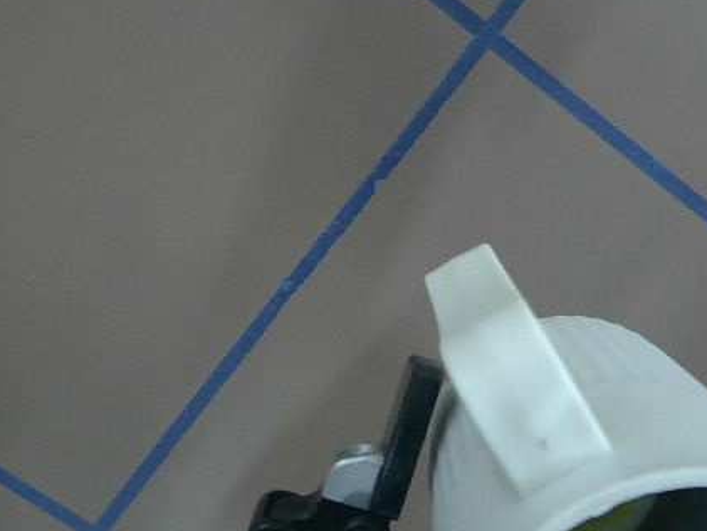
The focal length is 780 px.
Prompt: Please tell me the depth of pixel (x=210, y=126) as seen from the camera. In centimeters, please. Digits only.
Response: 44.3

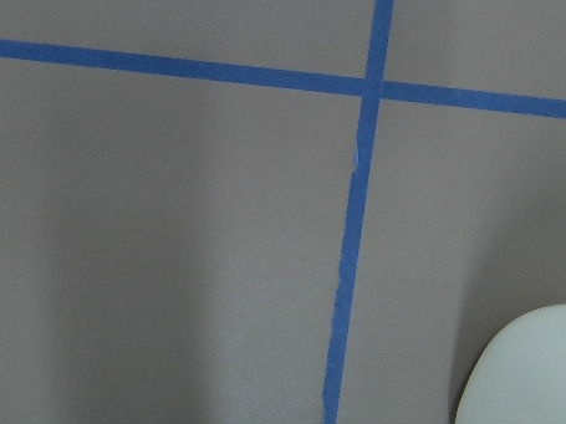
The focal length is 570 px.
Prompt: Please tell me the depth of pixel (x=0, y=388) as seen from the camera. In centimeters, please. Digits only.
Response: 33.3

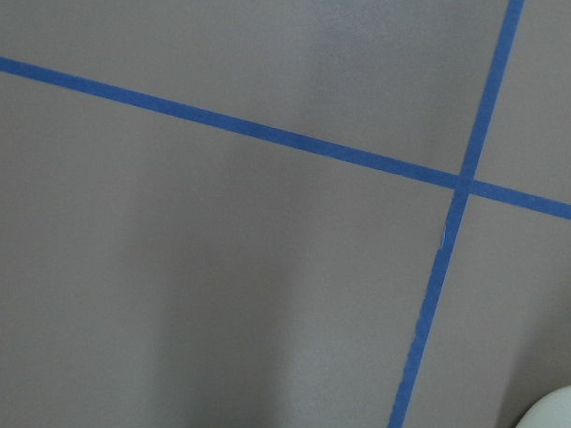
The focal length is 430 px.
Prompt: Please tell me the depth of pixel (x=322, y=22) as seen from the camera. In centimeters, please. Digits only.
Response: 29.9

